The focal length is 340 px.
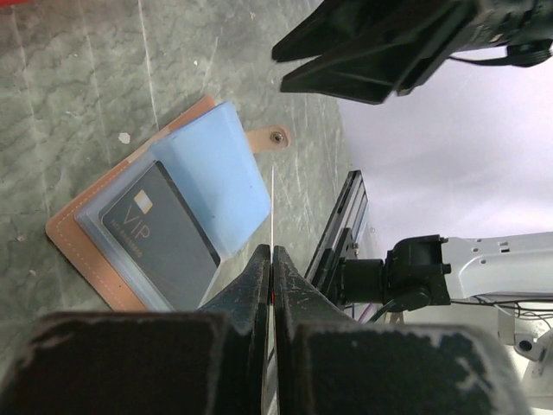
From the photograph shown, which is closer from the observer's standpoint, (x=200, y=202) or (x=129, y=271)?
(x=129, y=271)

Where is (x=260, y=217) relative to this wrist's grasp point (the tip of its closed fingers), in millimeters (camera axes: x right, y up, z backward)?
(-14, 12, -134)

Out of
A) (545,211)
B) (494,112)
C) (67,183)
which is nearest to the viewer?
(67,183)

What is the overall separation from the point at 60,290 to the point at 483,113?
659 millimetres

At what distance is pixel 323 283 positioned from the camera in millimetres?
439

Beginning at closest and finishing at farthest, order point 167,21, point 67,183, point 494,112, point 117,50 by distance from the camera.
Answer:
point 67,183 → point 117,50 → point 167,21 → point 494,112

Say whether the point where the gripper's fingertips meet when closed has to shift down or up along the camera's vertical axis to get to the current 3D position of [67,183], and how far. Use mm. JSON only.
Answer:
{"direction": "up", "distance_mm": 31}

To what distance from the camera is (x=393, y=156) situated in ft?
2.213

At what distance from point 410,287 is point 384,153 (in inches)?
13.35

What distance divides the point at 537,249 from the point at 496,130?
0.301 m

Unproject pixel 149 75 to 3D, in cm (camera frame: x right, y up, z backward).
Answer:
(-7.9, 8.4, -21.1)

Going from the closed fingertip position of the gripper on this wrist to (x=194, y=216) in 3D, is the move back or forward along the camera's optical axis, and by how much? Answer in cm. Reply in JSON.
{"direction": "forward", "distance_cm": 6.8}

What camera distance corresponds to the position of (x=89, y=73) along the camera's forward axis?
17.4 centimetres

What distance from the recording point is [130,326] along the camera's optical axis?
1.31 inches

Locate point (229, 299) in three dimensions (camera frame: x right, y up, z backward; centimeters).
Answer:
(-1.2, -2.3, -8.5)

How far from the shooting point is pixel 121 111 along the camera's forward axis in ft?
0.623

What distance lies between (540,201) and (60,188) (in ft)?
2.479

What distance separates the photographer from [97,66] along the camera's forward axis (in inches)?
7.02

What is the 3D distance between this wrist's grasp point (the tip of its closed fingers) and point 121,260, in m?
0.079

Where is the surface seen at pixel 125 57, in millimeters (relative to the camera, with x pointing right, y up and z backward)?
(-87, 89, -195)

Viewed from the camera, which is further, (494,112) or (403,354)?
(494,112)

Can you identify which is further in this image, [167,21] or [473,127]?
[473,127]

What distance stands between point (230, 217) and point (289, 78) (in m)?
0.107

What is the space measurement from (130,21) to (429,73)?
0.643 ft

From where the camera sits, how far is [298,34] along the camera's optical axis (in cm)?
23.3

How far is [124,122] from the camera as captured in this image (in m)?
0.191

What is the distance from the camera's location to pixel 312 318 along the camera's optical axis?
0.240 ft
